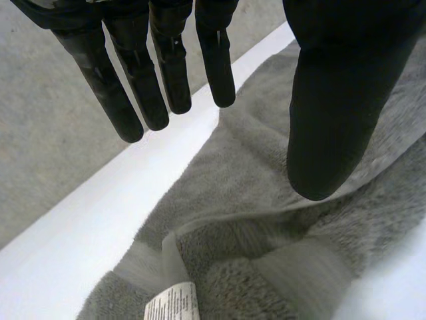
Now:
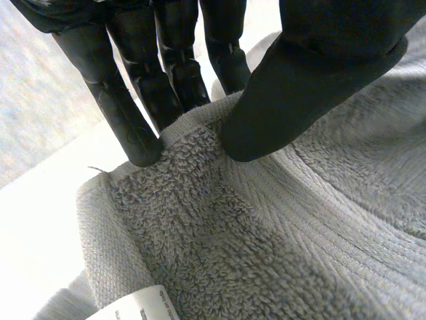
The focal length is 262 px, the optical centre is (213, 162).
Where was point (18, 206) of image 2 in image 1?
[74, 215]
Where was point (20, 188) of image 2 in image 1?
[74, 200]
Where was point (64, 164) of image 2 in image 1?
[106, 179]
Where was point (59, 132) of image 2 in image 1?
[101, 152]
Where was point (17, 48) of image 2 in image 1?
[67, 88]
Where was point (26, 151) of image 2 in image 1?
[76, 169]
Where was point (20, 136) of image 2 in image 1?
[71, 158]
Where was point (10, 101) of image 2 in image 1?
[63, 131]
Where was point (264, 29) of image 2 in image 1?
[274, 44]
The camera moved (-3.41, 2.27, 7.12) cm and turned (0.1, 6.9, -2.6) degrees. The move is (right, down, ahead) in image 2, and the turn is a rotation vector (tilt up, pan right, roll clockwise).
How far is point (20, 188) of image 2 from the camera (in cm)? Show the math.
Match in image 1: (74, 200)
Lens distortion: small
With the camera's turn undone = (74, 200) rotated by (-0.1, -6.9, 2.6) degrees = (29, 196)
Shift in x = 29 - 20 = 9 px, too small to triangulate
Depth ≈ 45.5 cm
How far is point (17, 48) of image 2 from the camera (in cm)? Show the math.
Match in image 1: (67, 88)
Lens distortion: small
With the camera's turn undone = (67, 88) rotated by (-0.1, -6.9, 2.6) degrees = (26, 75)
Shift in y = 75 - 48 = 27 px
Pixels from centre = 75 - 162 = -87 px
Depth = (focal length · move down - pixels from centre · move ahead) / shift = (262 · 2.27 - (-87) · 7.12) / 27 = (594.74 - (-619.44)) / 27 = 1214.18 / 27 = 45.0 cm
